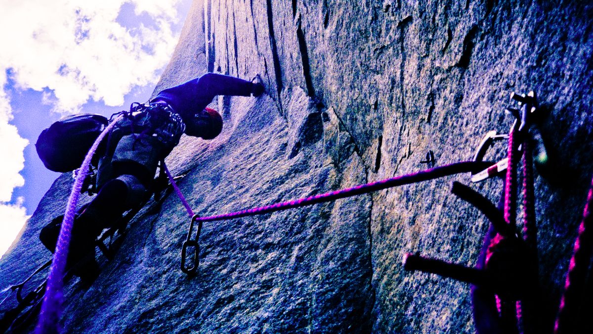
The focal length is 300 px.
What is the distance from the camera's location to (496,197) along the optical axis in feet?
2.64

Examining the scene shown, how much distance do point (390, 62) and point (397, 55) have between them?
0.23 ft

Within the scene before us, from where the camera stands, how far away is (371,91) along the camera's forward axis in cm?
161

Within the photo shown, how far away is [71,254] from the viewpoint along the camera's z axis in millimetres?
2459

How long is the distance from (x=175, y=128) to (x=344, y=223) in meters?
2.71

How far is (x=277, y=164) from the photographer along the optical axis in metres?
2.63

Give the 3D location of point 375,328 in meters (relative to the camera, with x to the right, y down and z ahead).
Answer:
(0.33, 0.67, 1.24)

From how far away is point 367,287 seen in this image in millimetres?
1370

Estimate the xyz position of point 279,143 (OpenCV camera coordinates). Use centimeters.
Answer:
(-17, -23, 292)

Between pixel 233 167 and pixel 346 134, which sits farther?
pixel 233 167

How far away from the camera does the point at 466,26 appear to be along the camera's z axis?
928mm

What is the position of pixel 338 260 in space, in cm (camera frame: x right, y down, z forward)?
(22, 48, 152)

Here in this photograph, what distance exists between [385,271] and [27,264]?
184 inches

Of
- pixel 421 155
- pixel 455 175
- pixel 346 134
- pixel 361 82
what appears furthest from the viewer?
pixel 346 134

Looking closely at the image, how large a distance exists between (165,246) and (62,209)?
3.75 metres

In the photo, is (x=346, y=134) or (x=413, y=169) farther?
(x=346, y=134)

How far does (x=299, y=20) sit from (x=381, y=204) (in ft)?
5.63

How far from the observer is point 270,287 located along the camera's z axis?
161 centimetres

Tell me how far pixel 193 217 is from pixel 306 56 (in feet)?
5.25

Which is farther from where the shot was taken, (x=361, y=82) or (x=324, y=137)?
(x=324, y=137)

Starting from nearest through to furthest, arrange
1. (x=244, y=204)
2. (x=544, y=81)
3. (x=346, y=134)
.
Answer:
(x=544, y=81), (x=346, y=134), (x=244, y=204)

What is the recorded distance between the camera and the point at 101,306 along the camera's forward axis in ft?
7.37

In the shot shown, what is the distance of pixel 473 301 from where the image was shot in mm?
536
